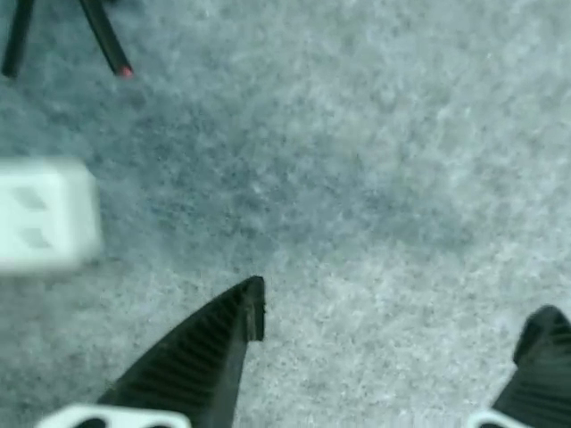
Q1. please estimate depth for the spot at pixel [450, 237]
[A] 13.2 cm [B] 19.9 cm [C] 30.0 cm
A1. [A]

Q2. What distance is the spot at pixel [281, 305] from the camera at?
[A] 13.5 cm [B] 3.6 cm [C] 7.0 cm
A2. [A]

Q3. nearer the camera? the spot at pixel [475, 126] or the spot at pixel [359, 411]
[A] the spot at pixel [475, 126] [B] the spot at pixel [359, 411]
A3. [A]

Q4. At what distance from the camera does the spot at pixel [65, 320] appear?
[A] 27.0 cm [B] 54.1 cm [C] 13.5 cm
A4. [C]

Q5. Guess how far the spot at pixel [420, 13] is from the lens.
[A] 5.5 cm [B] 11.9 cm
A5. [B]

